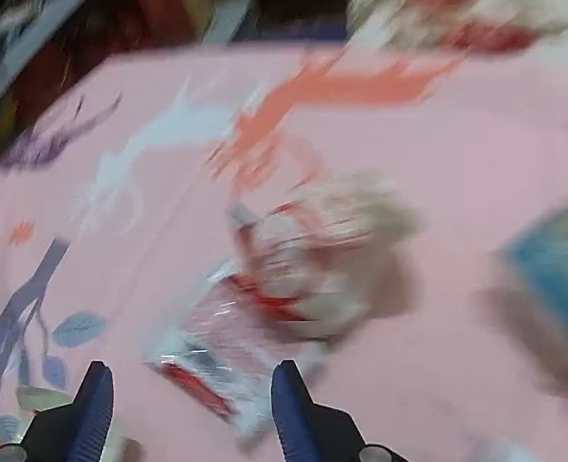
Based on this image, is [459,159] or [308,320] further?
[459,159]

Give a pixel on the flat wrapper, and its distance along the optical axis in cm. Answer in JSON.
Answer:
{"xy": [235, 369], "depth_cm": 21.4}

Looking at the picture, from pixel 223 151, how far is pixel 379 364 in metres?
0.20

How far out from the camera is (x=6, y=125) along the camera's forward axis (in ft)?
3.02

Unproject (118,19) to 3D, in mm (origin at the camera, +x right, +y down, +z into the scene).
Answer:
(-549, -772, 1357)

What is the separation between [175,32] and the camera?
140.1 centimetres

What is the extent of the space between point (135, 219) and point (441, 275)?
0.709 ft

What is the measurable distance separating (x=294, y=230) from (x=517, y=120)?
0.20 metres

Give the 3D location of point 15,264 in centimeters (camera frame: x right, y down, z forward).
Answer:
(-22.7, 2.6, 32.2)

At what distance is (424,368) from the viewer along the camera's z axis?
0.624 feet

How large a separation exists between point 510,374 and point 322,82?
27.4cm

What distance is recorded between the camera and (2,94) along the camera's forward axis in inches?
35.51

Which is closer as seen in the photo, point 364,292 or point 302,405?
point 302,405

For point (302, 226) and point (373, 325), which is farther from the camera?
point (373, 325)

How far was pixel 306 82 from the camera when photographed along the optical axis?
368 millimetres

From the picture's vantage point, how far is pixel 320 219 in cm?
18.3

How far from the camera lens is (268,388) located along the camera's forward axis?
8.03 inches

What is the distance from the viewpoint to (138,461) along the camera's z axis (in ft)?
0.64
